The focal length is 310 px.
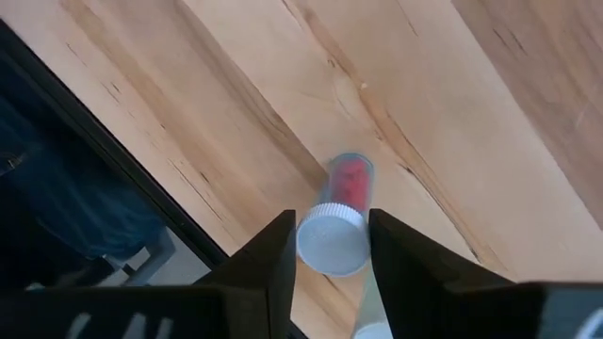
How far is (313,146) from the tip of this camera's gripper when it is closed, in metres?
0.053

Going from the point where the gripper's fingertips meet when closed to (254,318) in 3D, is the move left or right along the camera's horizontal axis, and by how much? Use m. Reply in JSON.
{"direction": "left", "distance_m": 0.020}

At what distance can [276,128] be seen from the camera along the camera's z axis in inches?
6.09

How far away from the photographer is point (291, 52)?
0.138m

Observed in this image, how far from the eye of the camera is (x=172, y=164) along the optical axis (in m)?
0.185

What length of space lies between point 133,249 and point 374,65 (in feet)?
2.027

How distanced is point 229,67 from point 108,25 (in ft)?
0.240

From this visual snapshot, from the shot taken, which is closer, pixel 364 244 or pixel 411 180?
pixel 364 244

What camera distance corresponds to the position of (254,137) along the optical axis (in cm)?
16.1

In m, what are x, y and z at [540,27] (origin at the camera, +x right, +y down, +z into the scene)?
(0.083, -0.051, 0.109)

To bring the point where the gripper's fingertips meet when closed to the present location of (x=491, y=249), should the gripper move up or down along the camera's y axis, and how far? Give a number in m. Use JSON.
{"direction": "down", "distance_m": 0.020}

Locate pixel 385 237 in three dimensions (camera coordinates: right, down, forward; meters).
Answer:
(0.022, 0.019, 0.085)

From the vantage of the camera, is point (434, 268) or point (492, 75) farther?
point (492, 75)

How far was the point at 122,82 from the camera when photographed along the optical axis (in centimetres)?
17.2

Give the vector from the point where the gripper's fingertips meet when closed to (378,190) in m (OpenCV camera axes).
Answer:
(0.024, -0.008, 0.042)

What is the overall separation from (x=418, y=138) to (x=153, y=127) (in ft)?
0.483

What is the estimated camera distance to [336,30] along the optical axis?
0.129 meters

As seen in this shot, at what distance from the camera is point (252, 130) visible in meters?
0.159

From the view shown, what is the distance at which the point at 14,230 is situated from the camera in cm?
53.6

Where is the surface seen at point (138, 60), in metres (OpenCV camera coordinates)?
(-0.092, -0.059, 0.163)

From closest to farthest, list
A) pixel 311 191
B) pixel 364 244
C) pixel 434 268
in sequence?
pixel 434 268, pixel 364 244, pixel 311 191

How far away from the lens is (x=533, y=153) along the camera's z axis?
0.409 ft

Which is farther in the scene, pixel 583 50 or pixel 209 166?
pixel 209 166

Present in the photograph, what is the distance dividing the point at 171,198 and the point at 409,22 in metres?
0.167

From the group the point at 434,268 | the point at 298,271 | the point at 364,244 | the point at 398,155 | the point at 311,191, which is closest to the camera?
the point at 434,268

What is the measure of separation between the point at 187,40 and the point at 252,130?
0.055 metres

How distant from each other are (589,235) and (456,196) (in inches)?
2.25
